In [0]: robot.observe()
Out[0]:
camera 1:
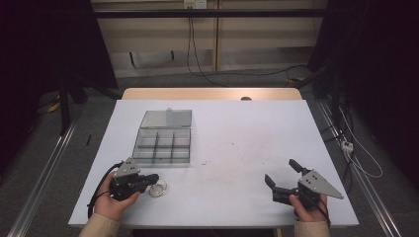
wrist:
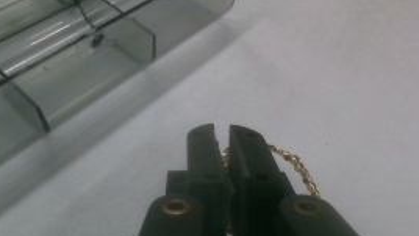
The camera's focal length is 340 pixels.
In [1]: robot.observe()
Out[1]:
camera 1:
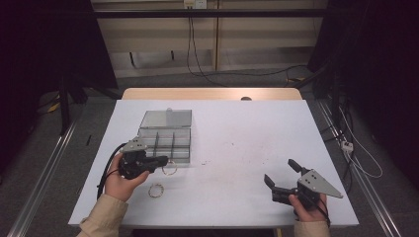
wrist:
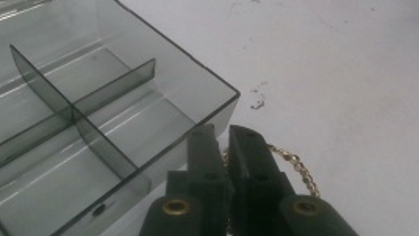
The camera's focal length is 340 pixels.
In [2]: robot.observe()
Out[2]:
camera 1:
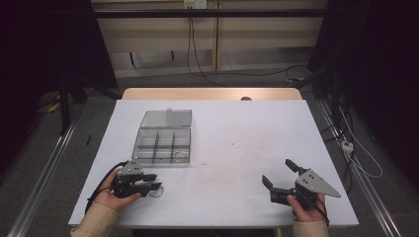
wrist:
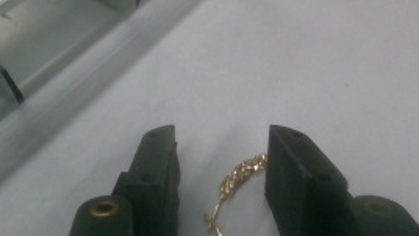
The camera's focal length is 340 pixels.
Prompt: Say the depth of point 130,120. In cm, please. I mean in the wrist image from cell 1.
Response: Close to 20.4 cm.

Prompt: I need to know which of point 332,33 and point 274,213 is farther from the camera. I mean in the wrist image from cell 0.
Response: I think point 332,33.

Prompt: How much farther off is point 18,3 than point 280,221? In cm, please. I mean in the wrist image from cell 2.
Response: by 5.0 cm

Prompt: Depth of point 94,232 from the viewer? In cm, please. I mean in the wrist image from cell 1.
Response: Point 94,232 sits about 14.4 cm away.

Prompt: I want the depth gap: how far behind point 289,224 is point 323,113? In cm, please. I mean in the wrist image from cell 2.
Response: 5.3 cm, approximately.

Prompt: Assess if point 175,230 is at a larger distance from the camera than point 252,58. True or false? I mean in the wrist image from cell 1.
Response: false

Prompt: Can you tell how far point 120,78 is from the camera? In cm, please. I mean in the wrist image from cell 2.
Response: Point 120,78 sits about 13.1 cm away.

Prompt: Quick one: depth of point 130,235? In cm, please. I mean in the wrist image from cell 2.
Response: 6.0 cm, roughly.

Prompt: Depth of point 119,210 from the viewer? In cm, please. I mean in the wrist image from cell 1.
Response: Somewhere near 15.0 cm.

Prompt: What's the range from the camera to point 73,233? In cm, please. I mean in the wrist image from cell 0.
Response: The camera is 12.1 cm from point 73,233.

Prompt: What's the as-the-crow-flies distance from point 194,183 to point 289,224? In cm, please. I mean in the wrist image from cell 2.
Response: approx 4.0 cm

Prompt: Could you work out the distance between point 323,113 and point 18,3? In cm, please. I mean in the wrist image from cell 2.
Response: Estimated: 13.4 cm.

